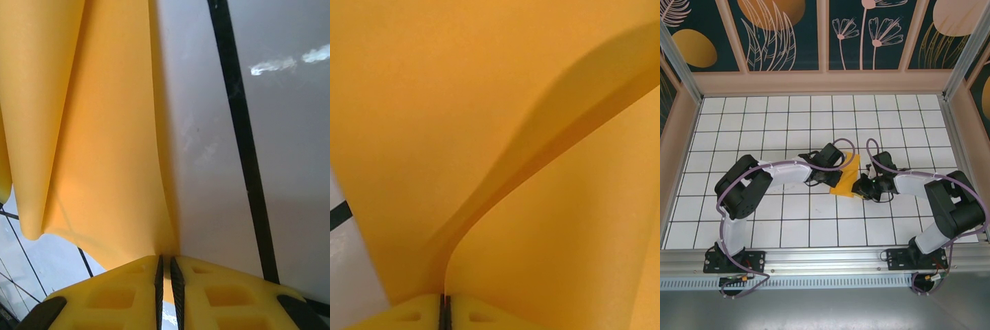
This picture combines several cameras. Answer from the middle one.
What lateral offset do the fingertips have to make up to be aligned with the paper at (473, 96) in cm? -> 0.6 to the right
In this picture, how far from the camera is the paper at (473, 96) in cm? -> 9.7
